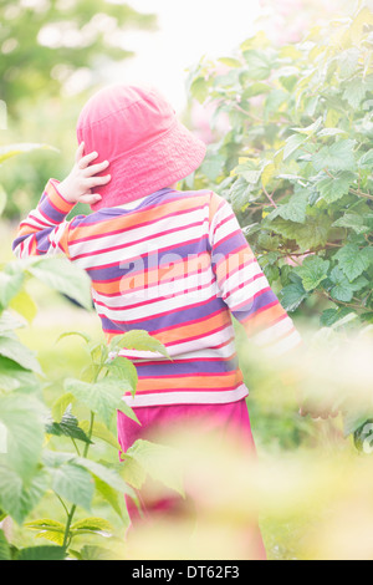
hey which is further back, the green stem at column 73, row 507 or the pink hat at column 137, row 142 The pink hat is the more distant one.
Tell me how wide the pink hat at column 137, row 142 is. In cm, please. About 23 centimeters.
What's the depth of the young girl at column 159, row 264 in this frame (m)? Close to 1.86 meters.
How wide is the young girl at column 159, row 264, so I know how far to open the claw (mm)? Around 287 millimeters, I'd say.
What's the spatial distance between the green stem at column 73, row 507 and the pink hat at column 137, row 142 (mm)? 699 millimeters or so.
